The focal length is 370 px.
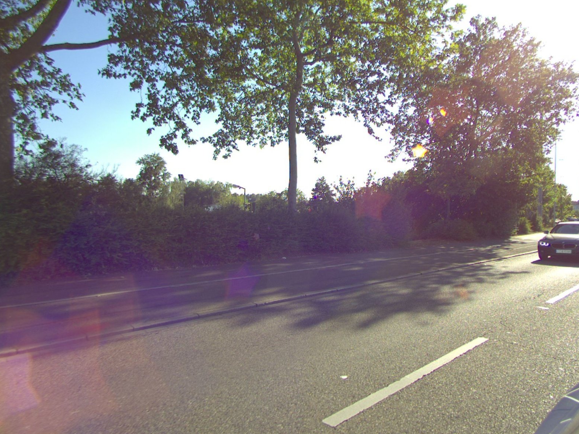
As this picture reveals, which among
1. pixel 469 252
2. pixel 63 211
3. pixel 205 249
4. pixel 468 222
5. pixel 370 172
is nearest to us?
pixel 63 211

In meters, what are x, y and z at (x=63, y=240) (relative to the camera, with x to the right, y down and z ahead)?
(-4.92, 0.49, 7.90)

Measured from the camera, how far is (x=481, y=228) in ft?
82.9

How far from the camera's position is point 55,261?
7743 mm

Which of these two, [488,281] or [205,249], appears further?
[205,249]

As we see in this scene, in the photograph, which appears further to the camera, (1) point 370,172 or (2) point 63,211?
(1) point 370,172

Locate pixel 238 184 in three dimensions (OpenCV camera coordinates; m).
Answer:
(-3.26, -2.00, 23.67)

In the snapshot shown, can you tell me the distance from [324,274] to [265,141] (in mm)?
10990

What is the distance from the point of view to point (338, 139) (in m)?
18.0

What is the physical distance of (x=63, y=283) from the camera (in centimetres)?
727

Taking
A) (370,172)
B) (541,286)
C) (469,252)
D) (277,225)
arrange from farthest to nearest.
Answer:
1. (370,172)
2. (469,252)
3. (277,225)
4. (541,286)

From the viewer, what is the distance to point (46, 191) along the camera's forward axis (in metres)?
8.47

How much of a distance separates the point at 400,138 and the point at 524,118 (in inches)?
343

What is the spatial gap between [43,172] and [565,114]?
28434 millimetres

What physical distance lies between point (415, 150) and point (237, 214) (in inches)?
774

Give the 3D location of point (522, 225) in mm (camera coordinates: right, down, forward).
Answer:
(19912, 673, 31955)

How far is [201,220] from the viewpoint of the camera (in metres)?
10.7

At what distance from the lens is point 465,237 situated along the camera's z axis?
2237 cm

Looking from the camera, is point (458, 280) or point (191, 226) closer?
point (458, 280)

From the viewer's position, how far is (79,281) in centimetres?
755

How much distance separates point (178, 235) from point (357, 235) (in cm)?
732

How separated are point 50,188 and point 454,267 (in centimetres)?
1146

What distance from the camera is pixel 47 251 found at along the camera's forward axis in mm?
7499
